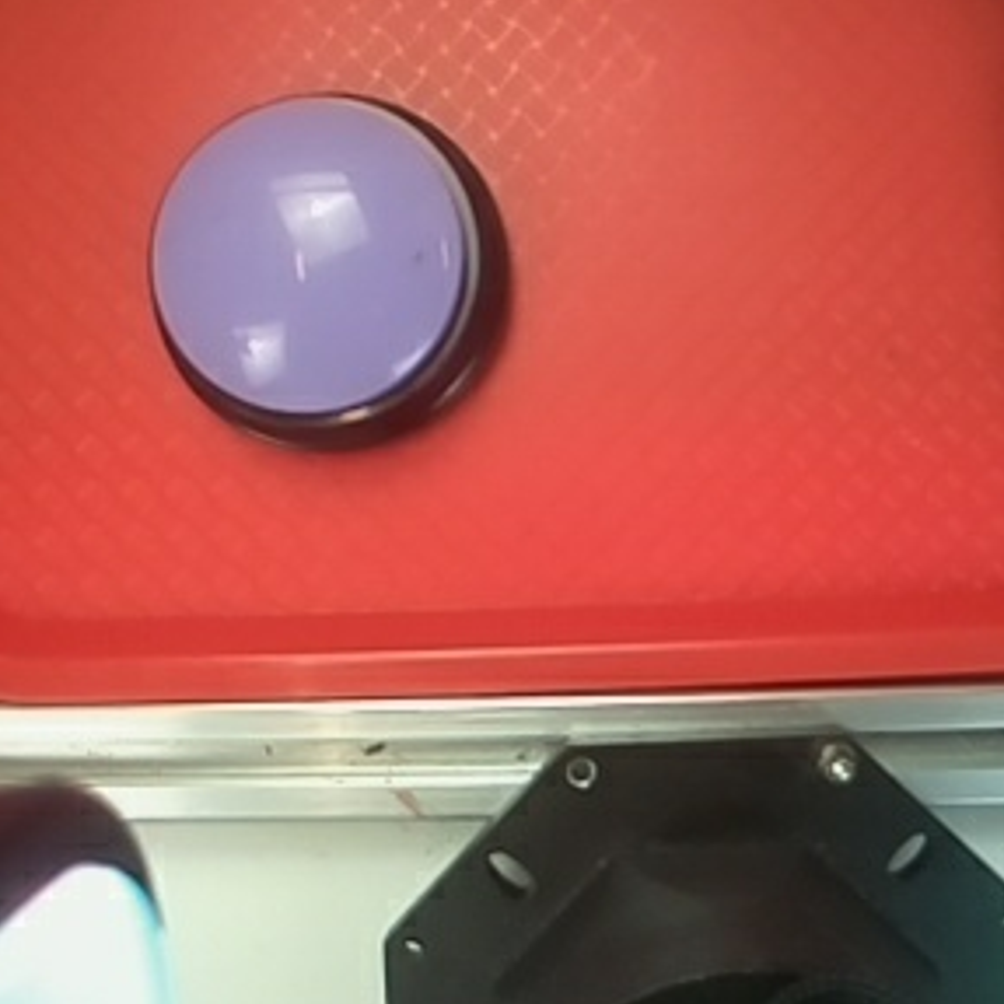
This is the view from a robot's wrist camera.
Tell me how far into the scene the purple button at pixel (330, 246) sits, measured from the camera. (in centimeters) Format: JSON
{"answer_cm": 26.5}

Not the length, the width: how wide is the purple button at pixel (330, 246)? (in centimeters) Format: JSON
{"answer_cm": 8.1}

